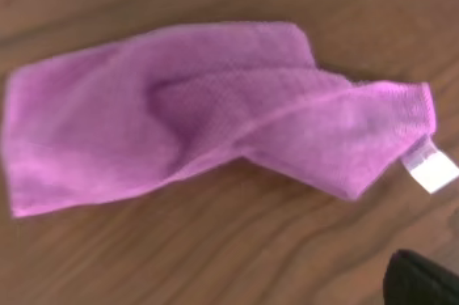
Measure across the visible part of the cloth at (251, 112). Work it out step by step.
True size ≈ 26.7 cm
Opposite edges: (3, 126), (432, 102)
Size in the image = √((432 - 3)² + (126 - 102)²) = 430 px
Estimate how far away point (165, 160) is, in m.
0.233
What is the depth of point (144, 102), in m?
0.234
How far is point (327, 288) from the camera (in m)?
0.240
